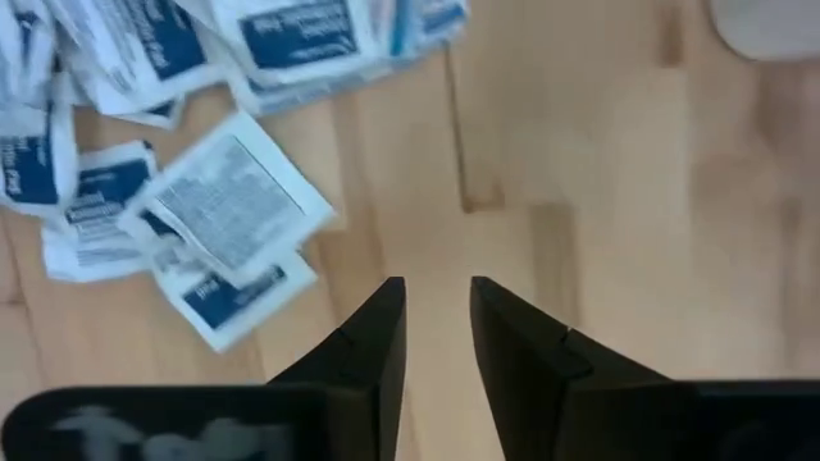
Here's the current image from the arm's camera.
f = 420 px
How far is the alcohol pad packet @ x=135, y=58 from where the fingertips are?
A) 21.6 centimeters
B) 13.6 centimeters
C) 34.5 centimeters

B) 13.6 centimeters

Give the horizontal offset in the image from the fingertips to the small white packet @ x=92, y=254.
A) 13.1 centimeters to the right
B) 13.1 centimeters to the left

B) 13.1 centimeters to the left

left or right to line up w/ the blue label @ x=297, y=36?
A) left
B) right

A) left

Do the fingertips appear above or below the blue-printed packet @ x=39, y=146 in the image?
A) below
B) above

A) below

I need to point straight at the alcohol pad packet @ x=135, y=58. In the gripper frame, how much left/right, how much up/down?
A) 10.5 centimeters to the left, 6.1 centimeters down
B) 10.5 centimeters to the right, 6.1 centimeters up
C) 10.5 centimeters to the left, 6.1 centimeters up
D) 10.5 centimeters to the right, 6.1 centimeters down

C) 10.5 centimeters to the left, 6.1 centimeters up

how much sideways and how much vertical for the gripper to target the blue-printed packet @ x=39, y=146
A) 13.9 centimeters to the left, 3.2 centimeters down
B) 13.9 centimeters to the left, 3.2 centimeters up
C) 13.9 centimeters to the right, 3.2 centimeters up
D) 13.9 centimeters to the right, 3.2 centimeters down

B) 13.9 centimeters to the left, 3.2 centimeters up

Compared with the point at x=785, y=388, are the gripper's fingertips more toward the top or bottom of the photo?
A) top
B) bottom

A) top

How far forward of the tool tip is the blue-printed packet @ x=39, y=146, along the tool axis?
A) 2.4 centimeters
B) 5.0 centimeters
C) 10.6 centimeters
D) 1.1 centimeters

B) 5.0 centimeters

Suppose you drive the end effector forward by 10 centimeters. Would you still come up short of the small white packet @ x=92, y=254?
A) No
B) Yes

A) No

